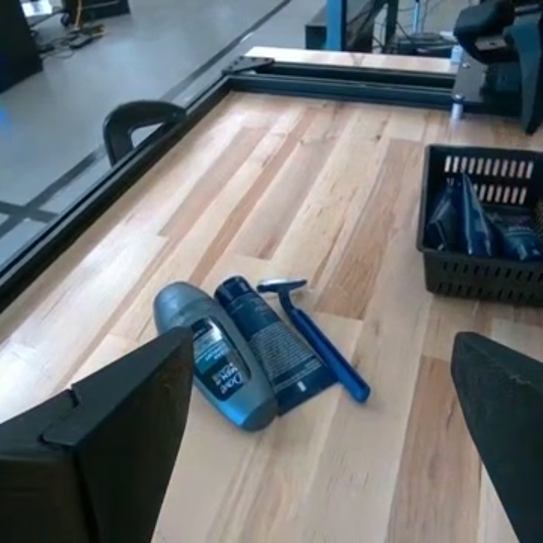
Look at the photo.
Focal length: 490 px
**How much more forward travel do the fingers need to be level with the blue razor at 323,347?**
Around 19.8 cm

